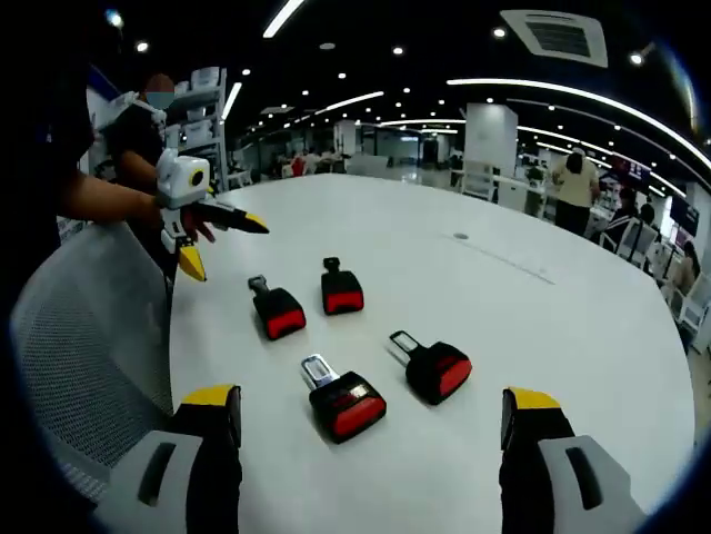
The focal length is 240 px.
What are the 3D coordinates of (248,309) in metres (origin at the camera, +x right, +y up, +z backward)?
(-0.161, -0.047, -0.302)

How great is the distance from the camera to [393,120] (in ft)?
18.155

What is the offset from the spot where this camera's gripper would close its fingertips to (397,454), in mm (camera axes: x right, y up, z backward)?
(23, -78, -21)

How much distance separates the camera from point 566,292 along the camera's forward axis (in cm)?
33.5

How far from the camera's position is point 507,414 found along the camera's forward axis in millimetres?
81

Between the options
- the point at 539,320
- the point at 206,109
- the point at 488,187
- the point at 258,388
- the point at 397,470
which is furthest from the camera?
the point at 488,187

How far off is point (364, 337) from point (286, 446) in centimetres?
14.9

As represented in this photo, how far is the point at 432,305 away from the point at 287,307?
19.2cm

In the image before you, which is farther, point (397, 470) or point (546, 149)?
point (546, 149)

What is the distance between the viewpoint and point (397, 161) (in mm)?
5873

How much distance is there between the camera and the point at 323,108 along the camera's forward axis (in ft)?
17.294

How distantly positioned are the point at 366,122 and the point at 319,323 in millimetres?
6911

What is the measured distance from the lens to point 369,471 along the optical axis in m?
0.134

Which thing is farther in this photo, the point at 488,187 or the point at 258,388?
the point at 488,187

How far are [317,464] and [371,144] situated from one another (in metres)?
6.860

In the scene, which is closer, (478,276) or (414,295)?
(414,295)

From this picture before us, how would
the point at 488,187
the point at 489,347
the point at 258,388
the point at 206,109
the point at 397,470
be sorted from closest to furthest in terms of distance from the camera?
1. the point at 397,470
2. the point at 258,388
3. the point at 489,347
4. the point at 206,109
5. the point at 488,187

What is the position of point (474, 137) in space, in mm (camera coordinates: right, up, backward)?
(2422, 3015, -4053)

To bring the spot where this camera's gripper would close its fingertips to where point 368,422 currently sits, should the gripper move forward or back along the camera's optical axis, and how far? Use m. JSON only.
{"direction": "forward", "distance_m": 0.035}

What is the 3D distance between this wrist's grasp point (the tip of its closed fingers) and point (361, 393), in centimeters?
5.2

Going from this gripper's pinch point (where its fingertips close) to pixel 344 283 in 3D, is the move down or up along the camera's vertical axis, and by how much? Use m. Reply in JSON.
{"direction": "up", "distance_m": 0.053}

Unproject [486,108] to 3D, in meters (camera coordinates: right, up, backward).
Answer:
(2.621, 3.584, -3.573)

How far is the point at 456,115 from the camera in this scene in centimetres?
482.7

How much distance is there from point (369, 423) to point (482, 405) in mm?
109

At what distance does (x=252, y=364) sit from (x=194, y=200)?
23.5 cm

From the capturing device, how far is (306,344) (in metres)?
0.253

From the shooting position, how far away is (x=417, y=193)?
1059mm
